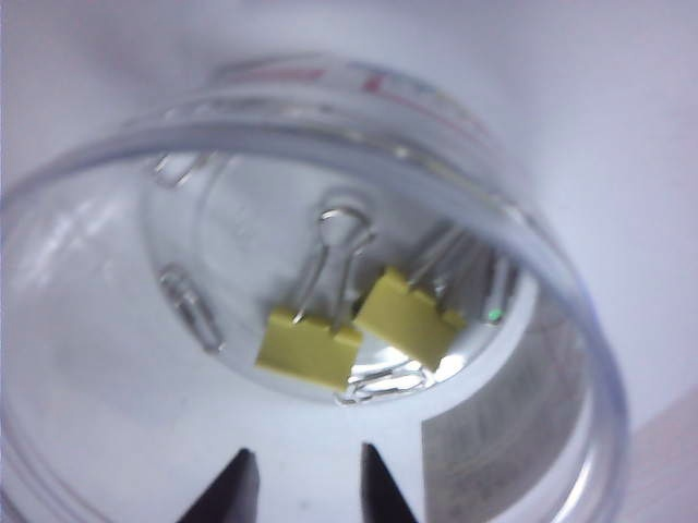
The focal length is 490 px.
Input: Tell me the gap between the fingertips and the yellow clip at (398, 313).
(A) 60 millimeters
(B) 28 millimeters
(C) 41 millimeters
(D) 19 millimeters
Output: (C) 41 millimeters
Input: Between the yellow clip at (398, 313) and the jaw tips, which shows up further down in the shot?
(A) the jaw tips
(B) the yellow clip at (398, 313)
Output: (A) the jaw tips
